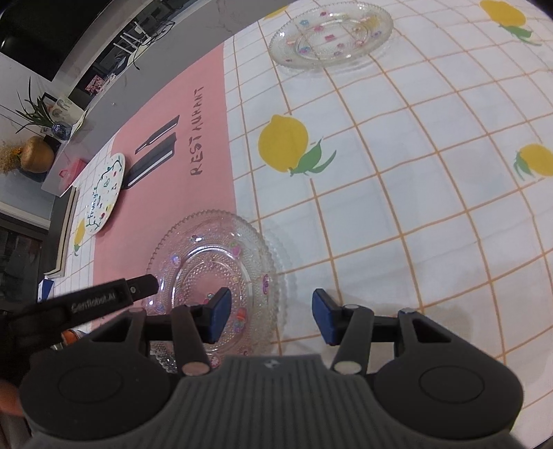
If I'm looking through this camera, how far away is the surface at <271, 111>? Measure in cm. 23.4 cm.
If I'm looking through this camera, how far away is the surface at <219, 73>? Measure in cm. 30.8 cm.
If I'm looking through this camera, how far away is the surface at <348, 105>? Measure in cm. 19.4 cm.
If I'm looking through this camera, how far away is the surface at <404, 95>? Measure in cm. 17.1 cm.
